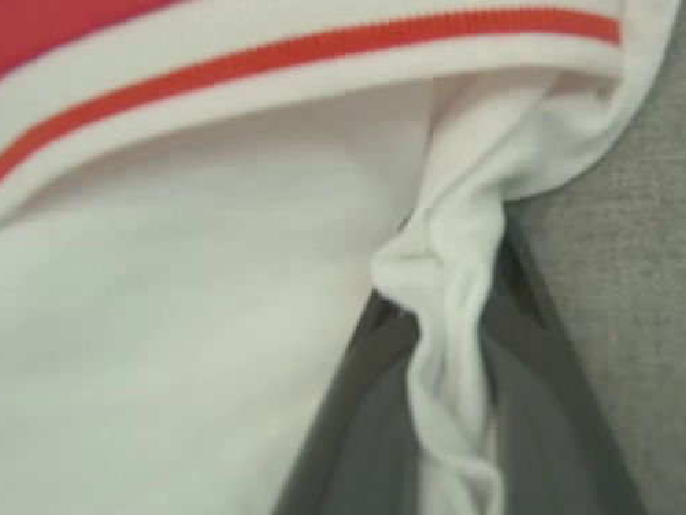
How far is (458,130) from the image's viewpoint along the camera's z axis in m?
0.086

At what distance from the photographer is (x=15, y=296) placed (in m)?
0.104

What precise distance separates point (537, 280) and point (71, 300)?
0.215ft

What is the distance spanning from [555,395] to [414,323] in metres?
0.019

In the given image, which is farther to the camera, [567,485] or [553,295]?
[553,295]

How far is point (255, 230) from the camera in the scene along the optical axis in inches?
3.85

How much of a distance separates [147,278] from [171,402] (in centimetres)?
1.7

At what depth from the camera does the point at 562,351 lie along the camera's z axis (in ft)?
0.235

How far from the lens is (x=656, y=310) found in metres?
0.079

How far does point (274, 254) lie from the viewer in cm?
9.7

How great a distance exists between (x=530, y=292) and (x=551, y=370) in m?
0.012

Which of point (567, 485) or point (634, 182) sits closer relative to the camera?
point (567, 485)

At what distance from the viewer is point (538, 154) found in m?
0.086

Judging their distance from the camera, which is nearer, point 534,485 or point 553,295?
point 534,485

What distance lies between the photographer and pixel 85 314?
103 mm

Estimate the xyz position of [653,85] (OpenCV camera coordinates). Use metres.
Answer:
(0.042, -0.023, 0.086)

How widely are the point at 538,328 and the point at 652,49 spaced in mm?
42

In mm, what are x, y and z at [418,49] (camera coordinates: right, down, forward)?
(9, -25, 80)

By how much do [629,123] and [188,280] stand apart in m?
0.065

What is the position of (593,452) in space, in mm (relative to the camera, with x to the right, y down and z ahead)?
(23, 18, 62)

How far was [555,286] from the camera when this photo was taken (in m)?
0.084
